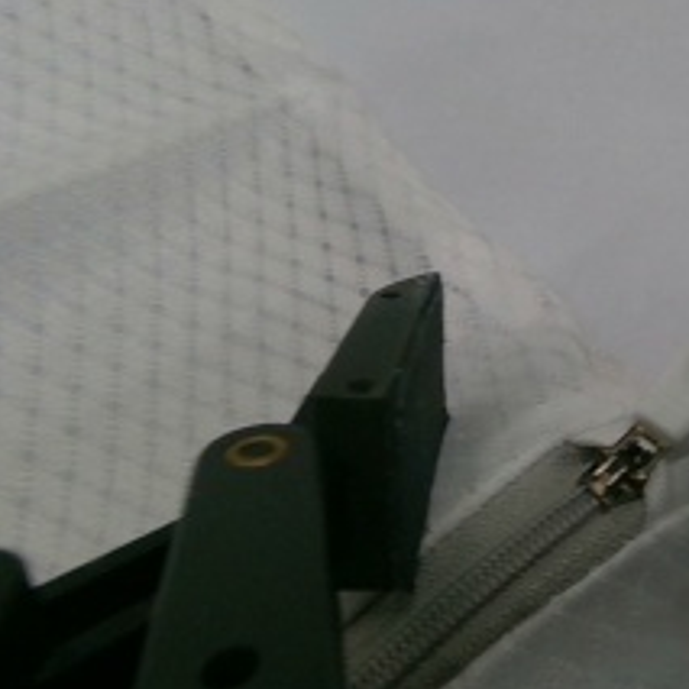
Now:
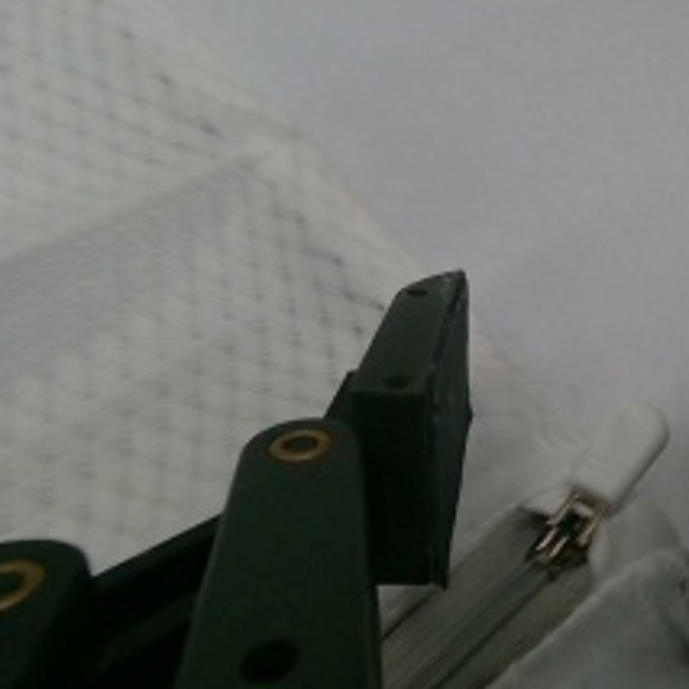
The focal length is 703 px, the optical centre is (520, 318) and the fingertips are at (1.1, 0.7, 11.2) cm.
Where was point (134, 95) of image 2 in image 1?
[172, 31]
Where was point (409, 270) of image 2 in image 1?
[447, 214]
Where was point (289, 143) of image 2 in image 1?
[329, 85]
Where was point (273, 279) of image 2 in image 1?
[307, 219]
